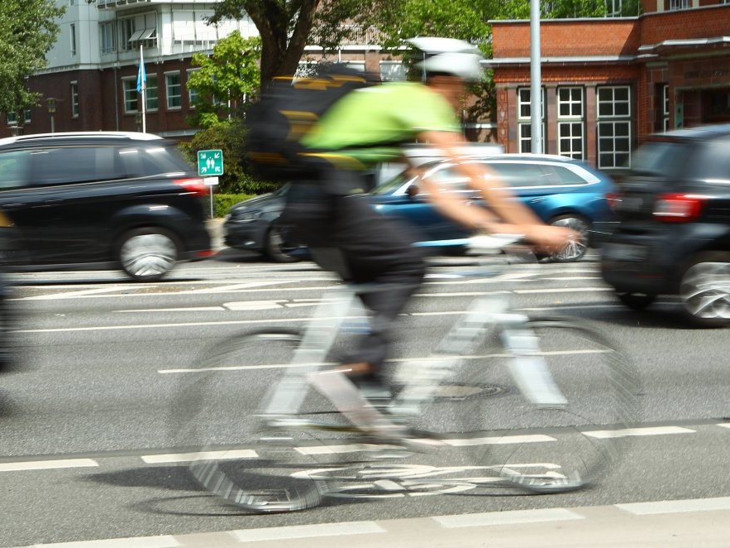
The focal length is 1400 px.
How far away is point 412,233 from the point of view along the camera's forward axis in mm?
5508

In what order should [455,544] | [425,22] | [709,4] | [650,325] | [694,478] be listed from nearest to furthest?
[455,544]
[694,478]
[650,325]
[709,4]
[425,22]

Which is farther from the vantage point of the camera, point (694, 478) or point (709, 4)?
point (709, 4)

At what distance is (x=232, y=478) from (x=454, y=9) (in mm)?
58469

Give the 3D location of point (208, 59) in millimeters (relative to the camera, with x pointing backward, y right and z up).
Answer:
(-66282, -7353, 10104)

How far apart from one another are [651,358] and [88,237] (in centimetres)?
953

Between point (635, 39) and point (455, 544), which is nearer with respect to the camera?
point (455, 544)

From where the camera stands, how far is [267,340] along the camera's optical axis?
211 inches

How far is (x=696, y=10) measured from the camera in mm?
37318

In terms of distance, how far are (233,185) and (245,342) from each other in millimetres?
33044

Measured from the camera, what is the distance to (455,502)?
220 inches

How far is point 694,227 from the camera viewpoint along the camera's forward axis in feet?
37.0

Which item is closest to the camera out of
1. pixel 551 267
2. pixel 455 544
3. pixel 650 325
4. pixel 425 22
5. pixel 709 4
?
pixel 455 544

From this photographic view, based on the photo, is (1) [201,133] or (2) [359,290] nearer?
(2) [359,290]

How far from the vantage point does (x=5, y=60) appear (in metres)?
53.8

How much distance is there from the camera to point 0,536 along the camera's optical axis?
5314mm

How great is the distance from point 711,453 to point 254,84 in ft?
191

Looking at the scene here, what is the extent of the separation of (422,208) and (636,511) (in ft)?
46.8

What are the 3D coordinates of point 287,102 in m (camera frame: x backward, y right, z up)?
(-5.21, -0.29, 0.64)

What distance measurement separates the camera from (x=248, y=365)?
17.8 feet

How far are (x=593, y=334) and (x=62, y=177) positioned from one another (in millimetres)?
13055

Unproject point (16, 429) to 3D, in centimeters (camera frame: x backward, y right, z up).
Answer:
(-763, -188, -84)

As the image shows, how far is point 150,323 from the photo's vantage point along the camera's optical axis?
41.7 ft
